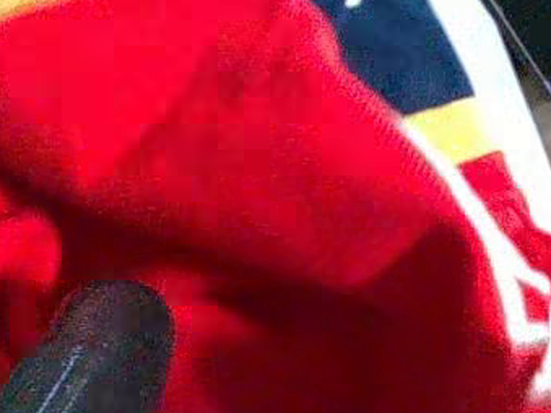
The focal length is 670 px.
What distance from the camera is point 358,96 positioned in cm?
11.0

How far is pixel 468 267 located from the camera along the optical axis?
9.4 centimetres

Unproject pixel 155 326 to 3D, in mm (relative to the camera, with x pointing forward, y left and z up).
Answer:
(89, 16, -16)

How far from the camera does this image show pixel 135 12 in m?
0.120

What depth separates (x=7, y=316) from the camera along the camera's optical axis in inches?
4.01

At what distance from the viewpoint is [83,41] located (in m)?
0.116

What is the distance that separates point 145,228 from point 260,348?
3.1 centimetres

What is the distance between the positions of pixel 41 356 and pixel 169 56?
0.204 ft

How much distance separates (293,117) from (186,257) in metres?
0.029

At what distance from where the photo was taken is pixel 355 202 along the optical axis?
104 millimetres

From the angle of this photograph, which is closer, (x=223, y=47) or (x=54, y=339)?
(x=54, y=339)

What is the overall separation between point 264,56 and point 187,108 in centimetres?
1.6

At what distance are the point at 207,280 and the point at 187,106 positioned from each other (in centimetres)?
3.0

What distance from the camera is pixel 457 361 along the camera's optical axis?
92 millimetres

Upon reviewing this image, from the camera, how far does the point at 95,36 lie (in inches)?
4.56

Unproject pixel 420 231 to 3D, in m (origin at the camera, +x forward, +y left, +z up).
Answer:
(0.100, -0.022, -0.004)

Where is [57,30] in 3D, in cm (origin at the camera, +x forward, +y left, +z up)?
(11.6, 3.6, 2.9)

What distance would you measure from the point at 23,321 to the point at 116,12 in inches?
2.15

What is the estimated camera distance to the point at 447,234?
97 millimetres

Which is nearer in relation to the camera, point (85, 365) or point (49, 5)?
point (85, 365)

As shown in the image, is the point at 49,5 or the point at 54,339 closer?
the point at 54,339
